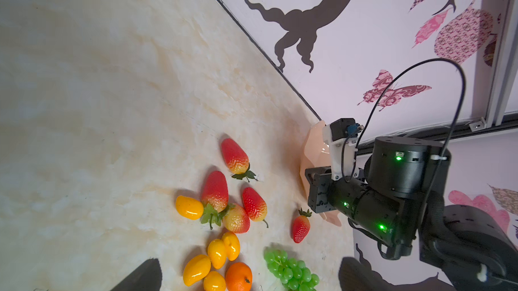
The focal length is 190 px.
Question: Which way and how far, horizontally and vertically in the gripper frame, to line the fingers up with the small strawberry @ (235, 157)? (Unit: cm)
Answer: 1.9 cm left / 4.1 cm down

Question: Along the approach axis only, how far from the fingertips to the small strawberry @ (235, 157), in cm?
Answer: 21.2 cm

